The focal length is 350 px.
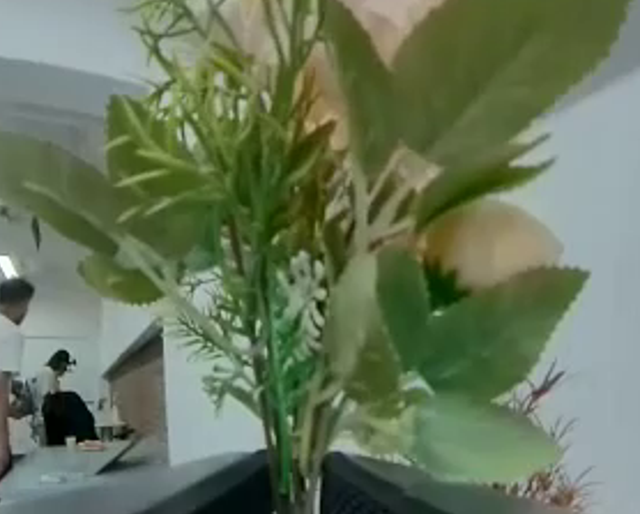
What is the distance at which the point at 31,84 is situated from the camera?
0.954 metres

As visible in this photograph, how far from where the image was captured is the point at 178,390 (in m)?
0.962

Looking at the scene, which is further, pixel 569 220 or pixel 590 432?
pixel 569 220

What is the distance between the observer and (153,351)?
210.3cm

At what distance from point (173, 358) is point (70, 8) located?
1443 mm

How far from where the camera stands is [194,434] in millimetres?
831

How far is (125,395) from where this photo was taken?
285.6 centimetres

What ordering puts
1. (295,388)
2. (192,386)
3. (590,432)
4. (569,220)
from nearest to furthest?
(295,388), (590,432), (569,220), (192,386)

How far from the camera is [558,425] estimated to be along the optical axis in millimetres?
346

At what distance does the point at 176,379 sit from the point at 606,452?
1.051 metres

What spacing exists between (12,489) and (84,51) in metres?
1.561

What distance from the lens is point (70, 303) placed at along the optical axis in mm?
3727

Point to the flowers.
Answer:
(344, 220)

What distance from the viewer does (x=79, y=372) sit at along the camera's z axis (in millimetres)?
3326

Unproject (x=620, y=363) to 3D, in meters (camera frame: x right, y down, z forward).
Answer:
(0.335, 0.111, 0.307)

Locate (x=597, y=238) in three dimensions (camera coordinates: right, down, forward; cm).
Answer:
(32.6, -2.6, 34.9)

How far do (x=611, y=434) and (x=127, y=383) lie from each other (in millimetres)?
3382

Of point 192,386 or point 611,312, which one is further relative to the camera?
point 192,386
